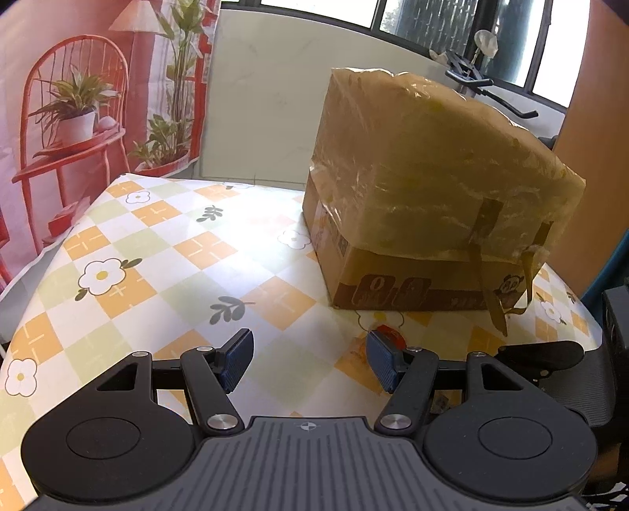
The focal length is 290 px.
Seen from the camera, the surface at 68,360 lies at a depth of 17.1 cm.
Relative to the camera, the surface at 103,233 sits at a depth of 30.0 cm.
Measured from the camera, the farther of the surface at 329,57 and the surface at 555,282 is the surface at 329,57.
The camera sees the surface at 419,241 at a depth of 23.9 cm.
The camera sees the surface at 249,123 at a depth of 148.2 cm.
